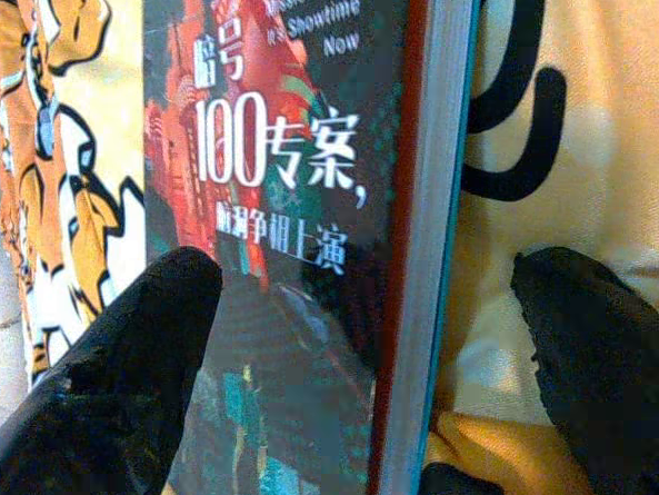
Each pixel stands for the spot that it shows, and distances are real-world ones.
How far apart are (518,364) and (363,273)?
4.3 centimetres

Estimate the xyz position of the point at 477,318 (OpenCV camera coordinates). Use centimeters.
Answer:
(3.6, 1.7, 10.9)

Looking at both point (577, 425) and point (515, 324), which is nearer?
point (577, 425)

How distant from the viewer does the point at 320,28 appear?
9.4 centimetres

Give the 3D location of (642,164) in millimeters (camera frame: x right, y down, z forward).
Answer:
(59, -16, 84)

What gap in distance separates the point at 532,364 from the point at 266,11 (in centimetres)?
10.6

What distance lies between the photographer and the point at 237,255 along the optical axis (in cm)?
13.1

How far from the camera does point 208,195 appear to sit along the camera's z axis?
142 millimetres

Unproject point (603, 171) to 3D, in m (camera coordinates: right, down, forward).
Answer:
(0.055, -0.015, 0.088)

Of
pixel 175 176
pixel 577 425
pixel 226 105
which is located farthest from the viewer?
pixel 175 176

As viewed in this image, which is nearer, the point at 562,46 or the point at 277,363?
the point at 562,46

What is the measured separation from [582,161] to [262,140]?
7.3 cm

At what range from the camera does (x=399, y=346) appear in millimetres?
92

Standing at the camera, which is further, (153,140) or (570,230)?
(153,140)

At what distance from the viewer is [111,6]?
0.702 ft

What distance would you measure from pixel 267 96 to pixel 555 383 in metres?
0.091

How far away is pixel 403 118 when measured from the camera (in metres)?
0.084

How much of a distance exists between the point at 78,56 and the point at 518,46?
0.817 feet

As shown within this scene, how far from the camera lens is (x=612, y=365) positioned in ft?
0.220

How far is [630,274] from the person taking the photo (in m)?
0.089

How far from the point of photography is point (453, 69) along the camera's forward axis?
86 mm

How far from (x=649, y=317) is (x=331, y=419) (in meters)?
0.071

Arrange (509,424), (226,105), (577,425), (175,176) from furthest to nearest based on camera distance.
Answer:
(175,176) > (226,105) > (509,424) > (577,425)
